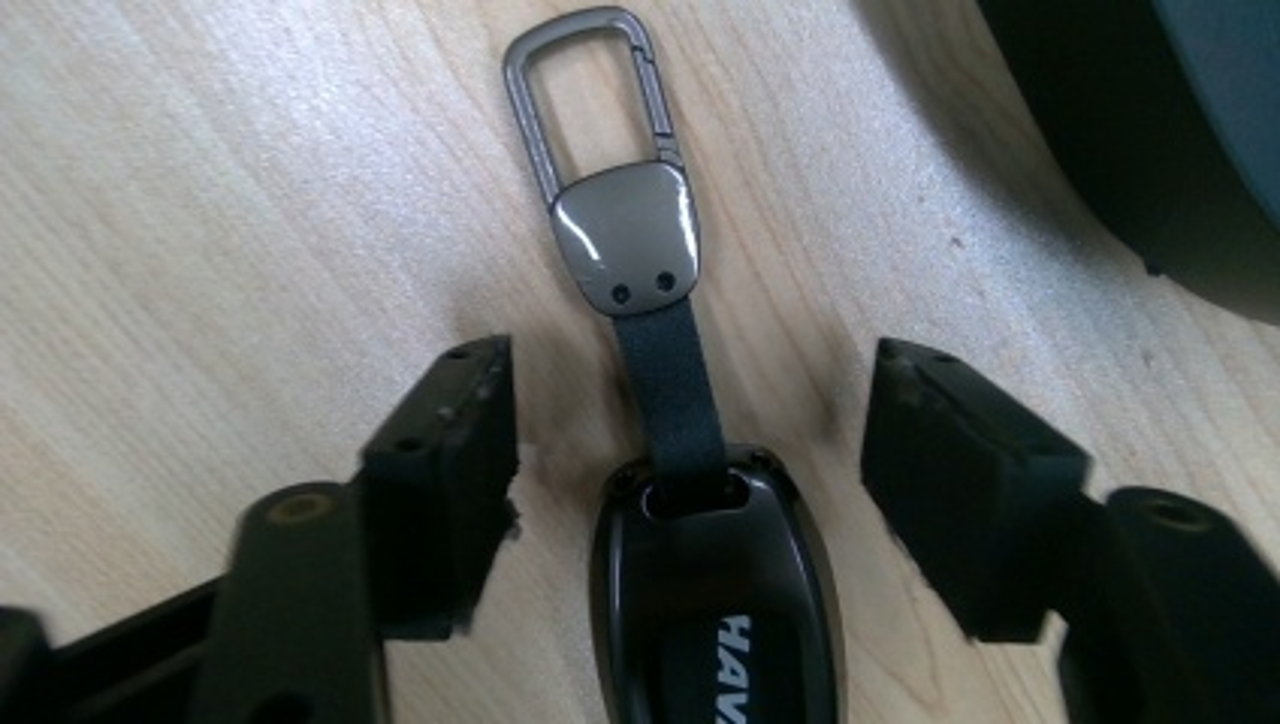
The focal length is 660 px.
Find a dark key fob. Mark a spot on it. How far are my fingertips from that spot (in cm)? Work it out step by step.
Where the fingertips would meet: at (690, 400), depth ~ 11.2 cm
Dark key fob: at (713, 595), depth ~ 10.0 cm
Ahead = object depth - fingertip depth = 10.0 - 11.2 = -1.2 cm
Right of the fingertips ~ 0.3 cm
Down from the fingertips ~ 2.9 cm
Distance = sqrt(ahead**2 + right**2 + down**2) = sqrt((-1.2)**2 + 0.3**2 + 2.9**2) = 3.2 cm
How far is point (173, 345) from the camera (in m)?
0.109
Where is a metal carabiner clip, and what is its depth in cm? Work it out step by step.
Position in the image: (623, 218)
Opposite edges: (538, 181), (675, 144)
Apparent span = sqrt((675 - 538)**2 + (181 - 144)**2) = 142 px
Actual span ~ 2.1 cm
Distance = focal length * actual span / apparent span = 660 * 2.1 / 142 = 9.8 cm
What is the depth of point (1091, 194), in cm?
10.0
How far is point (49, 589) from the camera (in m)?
0.122
